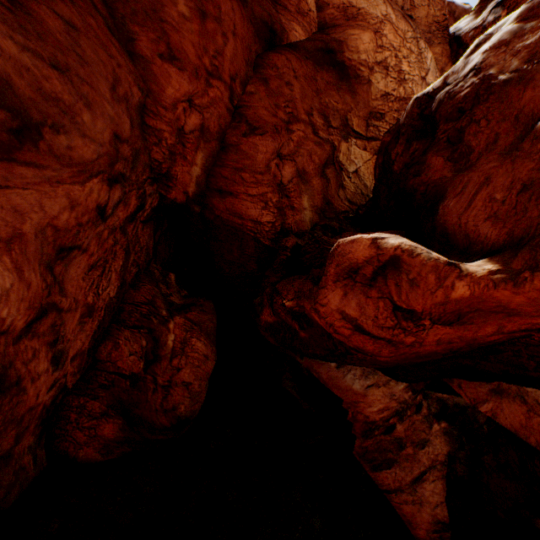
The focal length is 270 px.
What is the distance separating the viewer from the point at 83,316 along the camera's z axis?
10414 mm

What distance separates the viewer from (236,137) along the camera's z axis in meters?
13.5

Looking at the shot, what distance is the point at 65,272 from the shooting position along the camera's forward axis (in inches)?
369

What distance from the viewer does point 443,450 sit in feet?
36.3

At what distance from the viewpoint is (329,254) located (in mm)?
7293

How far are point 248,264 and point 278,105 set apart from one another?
808cm

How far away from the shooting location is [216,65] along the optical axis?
12.0m

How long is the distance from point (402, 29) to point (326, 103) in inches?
251

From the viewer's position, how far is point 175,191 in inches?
559

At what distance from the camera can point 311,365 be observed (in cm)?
1336

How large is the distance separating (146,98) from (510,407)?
19.0 meters

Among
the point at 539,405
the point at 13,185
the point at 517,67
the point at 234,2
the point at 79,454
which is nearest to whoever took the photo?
the point at 517,67

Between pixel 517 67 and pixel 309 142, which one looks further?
pixel 309 142

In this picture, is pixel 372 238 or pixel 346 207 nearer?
pixel 372 238

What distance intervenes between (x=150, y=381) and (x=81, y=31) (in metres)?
13.6

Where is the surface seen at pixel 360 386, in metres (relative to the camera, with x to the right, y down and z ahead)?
(3.99, 5.11, 11.89)

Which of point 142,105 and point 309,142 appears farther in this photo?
point 309,142

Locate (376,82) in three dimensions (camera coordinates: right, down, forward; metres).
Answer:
(5.58, -9.82, 14.12)

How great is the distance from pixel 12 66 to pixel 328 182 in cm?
1232

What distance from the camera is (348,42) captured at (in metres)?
13.1

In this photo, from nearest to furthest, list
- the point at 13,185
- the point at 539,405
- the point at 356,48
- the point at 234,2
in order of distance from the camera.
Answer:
the point at 13,185
the point at 539,405
the point at 234,2
the point at 356,48

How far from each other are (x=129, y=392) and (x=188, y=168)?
10.8 m

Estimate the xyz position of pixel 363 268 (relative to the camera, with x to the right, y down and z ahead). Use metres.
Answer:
(2.30, -0.03, 6.67)
